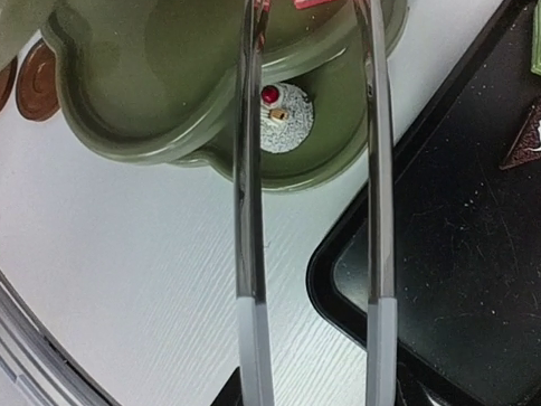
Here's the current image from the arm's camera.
**Suppose a robot must pull the scratched black tray @ <514, 298>, not push it, so it ends up further off-centre in the image. Which side of the scratched black tray @ <514, 298> should the gripper hold, left or right?**
Right

**Which side of centre would the scratched black tray @ <514, 298> appear on in a copy of this photo wrongly mirrored left-to-right once, left or right?**
Left

